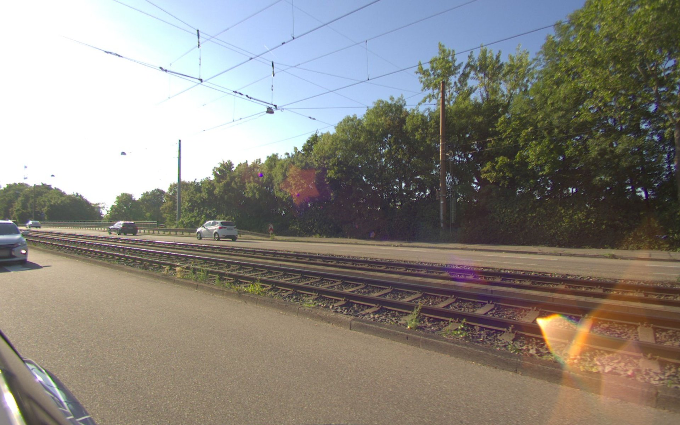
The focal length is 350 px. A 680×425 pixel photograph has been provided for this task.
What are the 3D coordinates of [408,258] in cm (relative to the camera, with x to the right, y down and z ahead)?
(291, 183, 1396)

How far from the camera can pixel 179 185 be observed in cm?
4783

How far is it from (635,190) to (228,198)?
35.5 meters

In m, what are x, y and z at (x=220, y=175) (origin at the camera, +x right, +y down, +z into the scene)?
(-14.23, -4.36, 44.19)

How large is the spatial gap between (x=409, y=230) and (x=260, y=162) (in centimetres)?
2791

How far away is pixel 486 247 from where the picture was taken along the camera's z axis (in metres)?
21.3

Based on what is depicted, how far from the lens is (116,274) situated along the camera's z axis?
965 centimetres

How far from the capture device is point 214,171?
145ft

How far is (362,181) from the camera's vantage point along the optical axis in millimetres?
29620

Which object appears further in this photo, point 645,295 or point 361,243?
point 361,243

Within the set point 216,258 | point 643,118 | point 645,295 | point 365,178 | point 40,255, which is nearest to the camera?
point 645,295

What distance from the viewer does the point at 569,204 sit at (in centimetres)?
2134

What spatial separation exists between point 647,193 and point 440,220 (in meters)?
13.3

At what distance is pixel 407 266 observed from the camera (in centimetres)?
1050

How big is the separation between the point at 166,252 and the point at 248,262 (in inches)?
229

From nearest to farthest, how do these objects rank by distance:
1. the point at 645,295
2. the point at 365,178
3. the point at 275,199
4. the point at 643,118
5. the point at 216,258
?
1. the point at 645,295
2. the point at 216,258
3. the point at 643,118
4. the point at 365,178
5. the point at 275,199

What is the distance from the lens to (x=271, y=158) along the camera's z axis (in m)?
41.5

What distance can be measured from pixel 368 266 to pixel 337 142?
20.5 metres

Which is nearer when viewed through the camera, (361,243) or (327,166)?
(361,243)

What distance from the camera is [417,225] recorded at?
1058 inches

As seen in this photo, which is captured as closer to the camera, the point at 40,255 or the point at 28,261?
the point at 28,261

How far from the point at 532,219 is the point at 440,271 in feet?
50.6

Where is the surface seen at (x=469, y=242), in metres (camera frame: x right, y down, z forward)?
(9.26, 2.09, 24.19)
